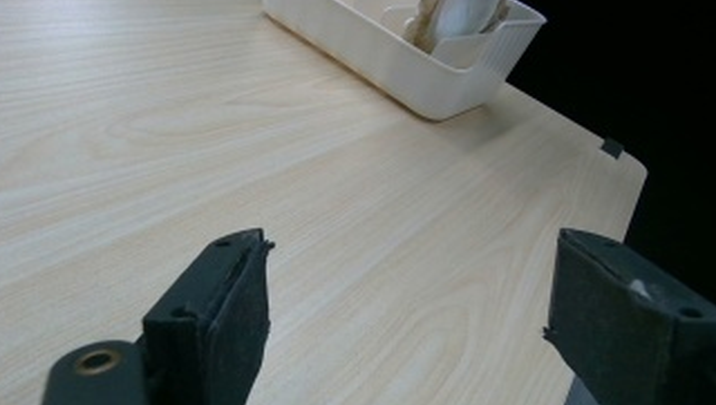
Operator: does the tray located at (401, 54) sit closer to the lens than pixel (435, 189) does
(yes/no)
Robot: No.
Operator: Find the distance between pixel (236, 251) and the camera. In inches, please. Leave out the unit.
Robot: 3.5
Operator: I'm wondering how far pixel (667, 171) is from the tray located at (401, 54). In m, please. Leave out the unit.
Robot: 0.344
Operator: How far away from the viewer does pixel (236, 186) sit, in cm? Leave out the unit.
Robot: 26.2
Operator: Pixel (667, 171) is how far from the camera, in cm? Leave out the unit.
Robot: 52.1
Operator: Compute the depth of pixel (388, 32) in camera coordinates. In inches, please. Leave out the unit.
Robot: 15.1
